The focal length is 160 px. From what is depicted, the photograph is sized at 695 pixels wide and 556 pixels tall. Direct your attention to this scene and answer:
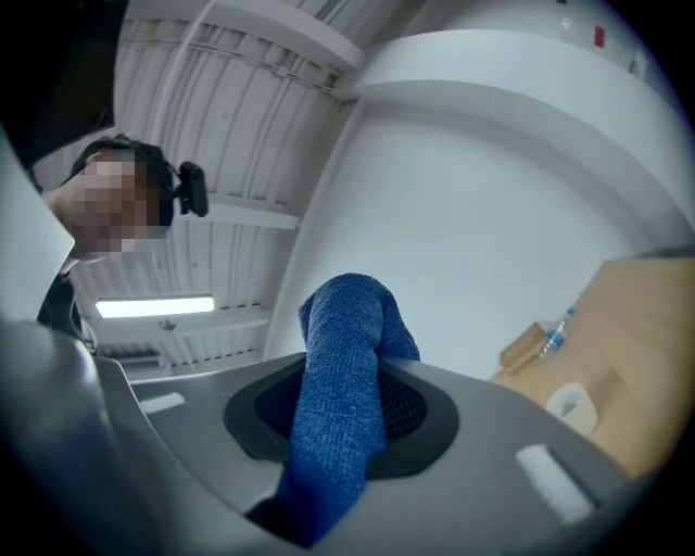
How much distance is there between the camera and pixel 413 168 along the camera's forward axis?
84.6 centimetres

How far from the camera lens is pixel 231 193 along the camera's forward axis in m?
1.352

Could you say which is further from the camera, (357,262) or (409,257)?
(357,262)

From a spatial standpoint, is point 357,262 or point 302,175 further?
point 302,175

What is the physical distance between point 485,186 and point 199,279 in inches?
106.91

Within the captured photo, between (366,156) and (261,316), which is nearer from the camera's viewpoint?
(366,156)

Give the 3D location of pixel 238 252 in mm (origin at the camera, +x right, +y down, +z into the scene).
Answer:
(-1268, -256, 1745)

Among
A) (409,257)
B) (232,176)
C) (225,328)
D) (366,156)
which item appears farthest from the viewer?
(225,328)

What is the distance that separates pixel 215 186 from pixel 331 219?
3.922ft

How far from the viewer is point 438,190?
75.8 centimetres

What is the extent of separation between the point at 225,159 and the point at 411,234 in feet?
5.637

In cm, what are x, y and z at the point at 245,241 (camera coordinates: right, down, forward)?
(-114.9, -37.6, 171.8)

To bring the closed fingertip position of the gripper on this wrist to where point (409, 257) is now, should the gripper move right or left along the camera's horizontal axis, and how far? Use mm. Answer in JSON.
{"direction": "right", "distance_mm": 382}

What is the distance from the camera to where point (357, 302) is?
0.314 ft

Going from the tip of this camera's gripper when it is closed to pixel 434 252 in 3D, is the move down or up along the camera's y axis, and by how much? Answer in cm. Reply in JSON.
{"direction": "up", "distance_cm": 16.8}

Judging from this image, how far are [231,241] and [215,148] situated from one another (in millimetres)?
978

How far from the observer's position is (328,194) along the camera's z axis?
4.644ft

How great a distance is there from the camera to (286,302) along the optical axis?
212.6 cm

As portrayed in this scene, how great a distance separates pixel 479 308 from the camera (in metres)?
0.651

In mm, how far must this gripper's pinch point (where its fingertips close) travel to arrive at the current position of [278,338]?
2777

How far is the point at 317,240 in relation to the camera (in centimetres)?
155.5

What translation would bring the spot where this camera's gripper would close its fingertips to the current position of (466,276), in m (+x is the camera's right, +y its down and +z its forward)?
(0.598, -0.042, 0.587)

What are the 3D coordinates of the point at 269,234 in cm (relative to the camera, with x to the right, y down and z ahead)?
(-89.8, -47.8, 183.2)

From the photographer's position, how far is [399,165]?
90.8 cm

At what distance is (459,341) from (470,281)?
31.6cm

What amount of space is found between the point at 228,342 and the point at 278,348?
1062 millimetres

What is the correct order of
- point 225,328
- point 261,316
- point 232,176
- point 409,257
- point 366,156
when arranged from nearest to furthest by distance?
point 409,257 → point 366,156 → point 232,176 → point 225,328 → point 261,316
